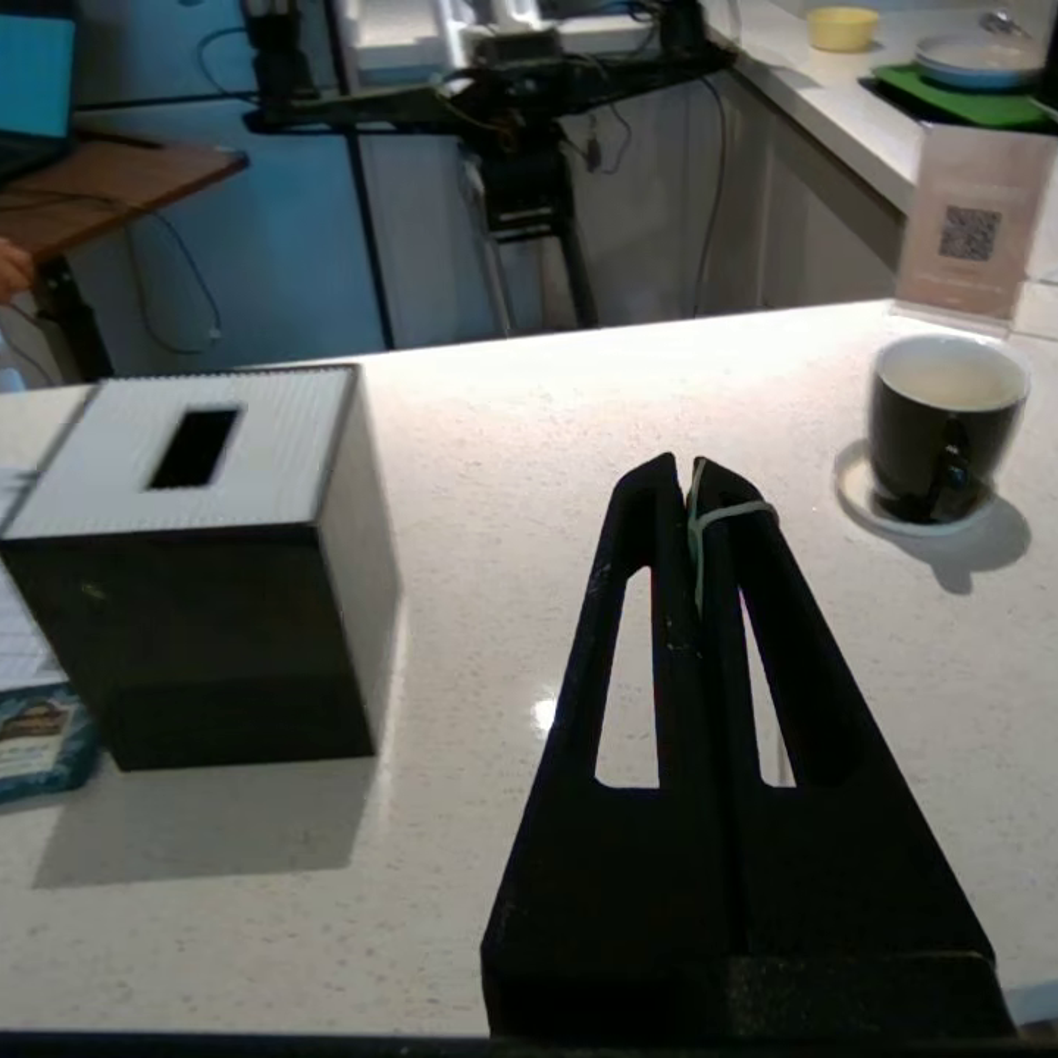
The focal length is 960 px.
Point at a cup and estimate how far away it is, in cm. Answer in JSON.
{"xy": [947, 425], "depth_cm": 54.6}
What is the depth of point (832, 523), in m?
0.612
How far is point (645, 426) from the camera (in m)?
0.705
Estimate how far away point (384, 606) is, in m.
0.506
